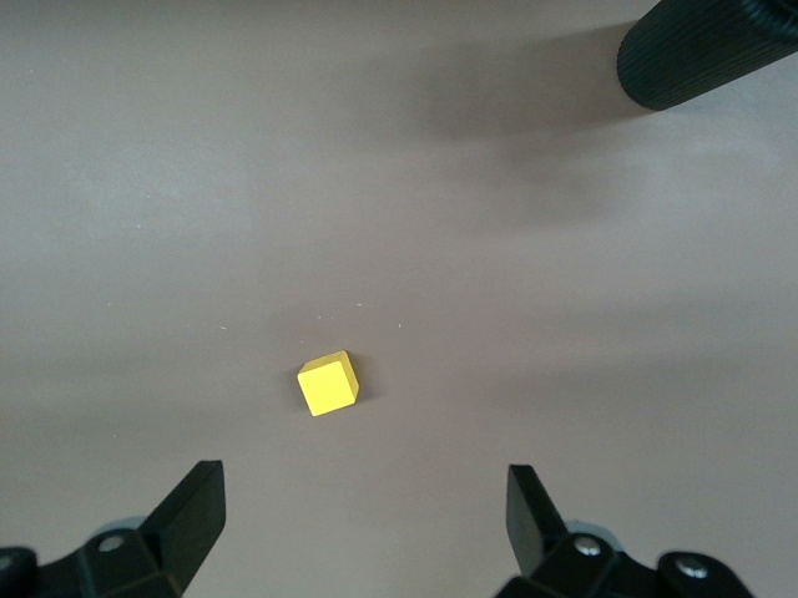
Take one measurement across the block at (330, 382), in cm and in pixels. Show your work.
Real size ≈ 5.5 cm
Endpoints: (303, 391), (354, 375)
Size in the image = √((354 - 303)² + (391 - 375)²) = 53 px
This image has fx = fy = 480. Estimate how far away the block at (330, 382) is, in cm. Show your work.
Distance = focal length × real size / size in the image = 480 × 5.5 / 53 = 49.8 cm
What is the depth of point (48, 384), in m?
0.560
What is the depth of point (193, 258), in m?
0.540
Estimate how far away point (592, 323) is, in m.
0.549
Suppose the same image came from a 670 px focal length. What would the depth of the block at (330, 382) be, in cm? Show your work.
Distance = focal length × real size / size in the image = 670 × 5.5 / 53 = 69.5 cm
